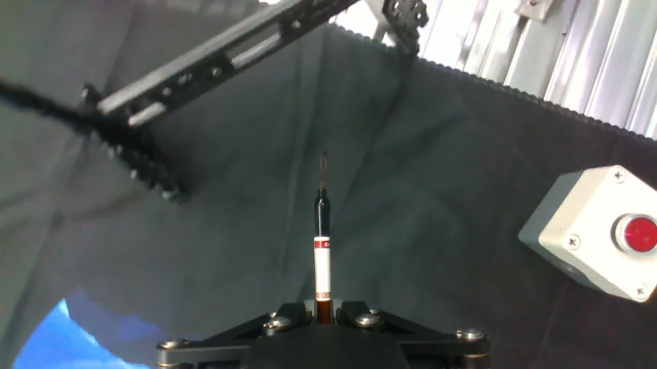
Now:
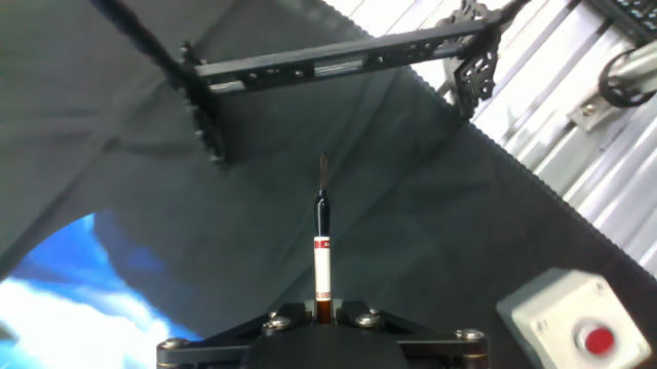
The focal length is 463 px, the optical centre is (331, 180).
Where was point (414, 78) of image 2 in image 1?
[344, 33]
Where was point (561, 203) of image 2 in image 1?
[543, 104]
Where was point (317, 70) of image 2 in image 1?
[236, 60]
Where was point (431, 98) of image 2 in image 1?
[371, 48]
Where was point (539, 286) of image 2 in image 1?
[554, 198]
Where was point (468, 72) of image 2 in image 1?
[396, 4]
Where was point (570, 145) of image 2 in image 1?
[530, 41]
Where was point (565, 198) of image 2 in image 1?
[546, 97]
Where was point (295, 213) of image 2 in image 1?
[275, 220]
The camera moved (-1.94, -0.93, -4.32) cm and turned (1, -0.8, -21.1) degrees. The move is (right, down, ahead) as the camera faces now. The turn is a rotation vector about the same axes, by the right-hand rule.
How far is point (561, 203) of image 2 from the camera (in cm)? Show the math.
Match in image 1: (543, 104)
Lens distortion: small
Without the rotation = (543, 104) rotated by (-1, 0.8, 21.1) degrees = (562, 195)
Shift in y = 195 - 203 = -8 px, too small to triangulate
Depth ≈ 47.1 cm
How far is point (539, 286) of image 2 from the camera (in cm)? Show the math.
Match in image 1: (554, 198)
Lens distortion: small
Without the rotation = (554, 198) rotated by (-1, 0.8, 21.1) degrees = (539, 287)
Shift in y = 287 - 286 = 1 px, too small to triangulate
Depth ≈ 43.7 cm
